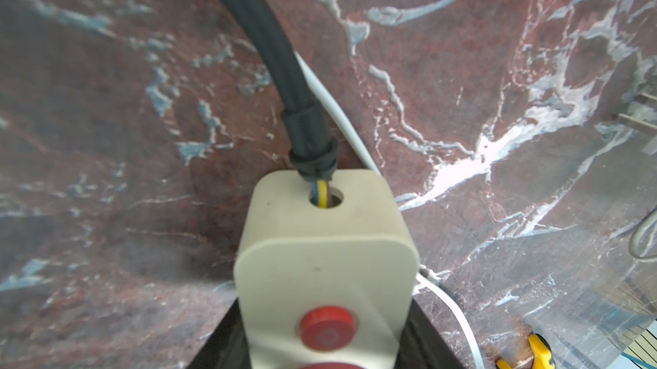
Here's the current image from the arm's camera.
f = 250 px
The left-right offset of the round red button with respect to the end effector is 1 mm right.
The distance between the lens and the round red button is 66 mm.
